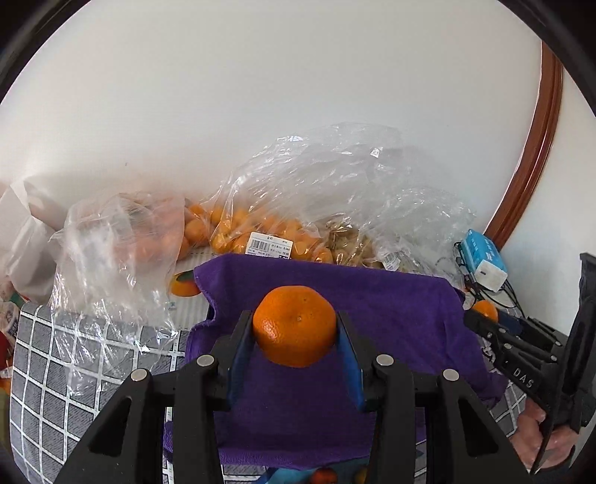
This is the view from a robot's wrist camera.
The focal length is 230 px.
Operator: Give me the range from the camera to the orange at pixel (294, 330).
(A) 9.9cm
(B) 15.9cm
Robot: (A) 9.9cm
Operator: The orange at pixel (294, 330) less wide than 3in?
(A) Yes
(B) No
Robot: (A) Yes
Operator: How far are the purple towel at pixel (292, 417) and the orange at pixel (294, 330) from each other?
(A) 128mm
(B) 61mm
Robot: (A) 128mm
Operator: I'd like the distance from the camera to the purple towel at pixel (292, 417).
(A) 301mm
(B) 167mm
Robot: (B) 167mm
